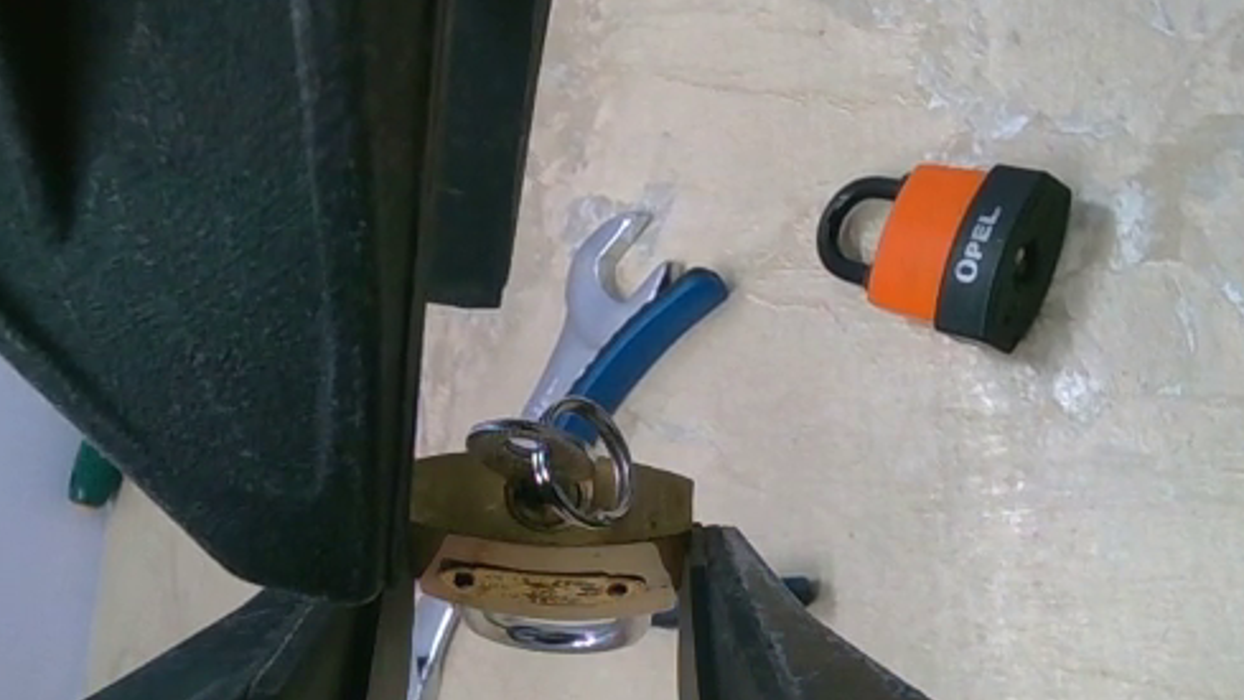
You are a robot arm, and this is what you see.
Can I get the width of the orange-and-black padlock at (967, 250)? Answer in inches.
The orange-and-black padlock at (967, 250): about 1.6 in.
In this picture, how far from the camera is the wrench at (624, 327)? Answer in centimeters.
It's 36.9 cm away.
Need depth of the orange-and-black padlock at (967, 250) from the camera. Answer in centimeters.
27.7 cm or so.
